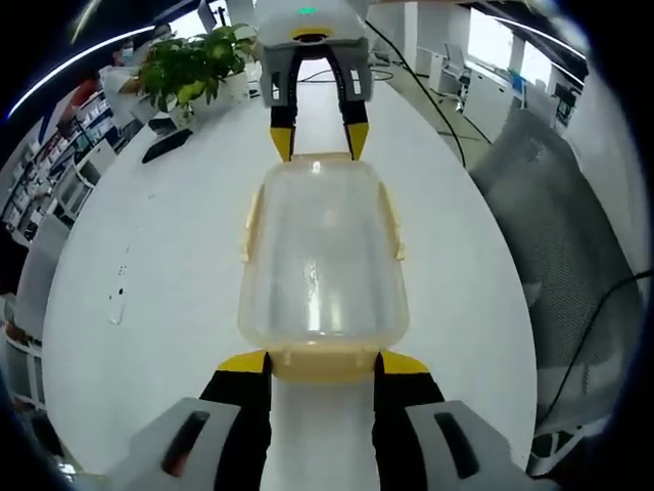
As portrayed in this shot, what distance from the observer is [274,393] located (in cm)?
16.5

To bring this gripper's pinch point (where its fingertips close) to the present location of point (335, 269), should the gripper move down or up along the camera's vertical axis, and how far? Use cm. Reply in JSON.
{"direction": "up", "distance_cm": 3.6}

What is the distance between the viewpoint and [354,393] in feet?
0.531

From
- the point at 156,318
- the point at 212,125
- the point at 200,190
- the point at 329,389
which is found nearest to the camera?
the point at 329,389

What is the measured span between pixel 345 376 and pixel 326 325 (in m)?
0.063

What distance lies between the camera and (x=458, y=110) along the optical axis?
202.2cm

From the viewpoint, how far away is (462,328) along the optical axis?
0.180 metres

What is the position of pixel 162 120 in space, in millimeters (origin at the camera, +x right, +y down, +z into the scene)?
(-527, -434, 453)

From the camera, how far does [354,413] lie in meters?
0.151

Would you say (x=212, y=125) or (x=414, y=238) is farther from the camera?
(x=212, y=125)

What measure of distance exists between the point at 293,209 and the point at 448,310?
0.188 meters

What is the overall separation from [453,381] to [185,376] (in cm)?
27.6

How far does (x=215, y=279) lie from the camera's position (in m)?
0.227

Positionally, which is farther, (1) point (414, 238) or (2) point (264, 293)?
(1) point (414, 238)

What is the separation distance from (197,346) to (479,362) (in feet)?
0.977

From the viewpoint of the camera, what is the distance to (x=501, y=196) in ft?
0.857

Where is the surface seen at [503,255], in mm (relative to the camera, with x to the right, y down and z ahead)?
(238, 3, 216)

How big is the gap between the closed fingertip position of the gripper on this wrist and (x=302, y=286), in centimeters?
6.7

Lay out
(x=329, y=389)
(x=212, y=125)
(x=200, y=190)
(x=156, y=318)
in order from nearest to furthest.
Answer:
(x=329, y=389), (x=156, y=318), (x=200, y=190), (x=212, y=125)

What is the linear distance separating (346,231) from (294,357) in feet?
0.422

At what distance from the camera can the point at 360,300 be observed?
17.6cm

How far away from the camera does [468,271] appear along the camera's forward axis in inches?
8.28

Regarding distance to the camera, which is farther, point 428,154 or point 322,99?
point 322,99

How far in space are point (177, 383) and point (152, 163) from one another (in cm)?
55.5

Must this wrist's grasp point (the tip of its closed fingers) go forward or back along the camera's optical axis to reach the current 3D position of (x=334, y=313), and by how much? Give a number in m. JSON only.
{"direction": "forward", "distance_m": 0.048}

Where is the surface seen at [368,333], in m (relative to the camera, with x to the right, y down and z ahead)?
(0.035, 0.064, 0.162)

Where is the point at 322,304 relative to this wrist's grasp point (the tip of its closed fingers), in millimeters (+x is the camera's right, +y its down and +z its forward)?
(1, -8, 52)
